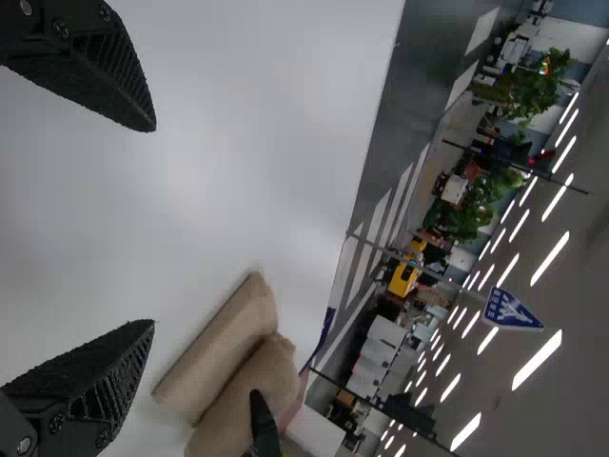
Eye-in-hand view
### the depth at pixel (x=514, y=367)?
about 5348 millimeters

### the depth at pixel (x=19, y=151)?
about 183 millimeters

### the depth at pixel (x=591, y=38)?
about 7826 millimeters

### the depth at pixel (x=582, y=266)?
about 4900 millimeters

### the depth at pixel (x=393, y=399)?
about 5379 millimeters

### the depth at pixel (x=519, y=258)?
about 7292 millimeters

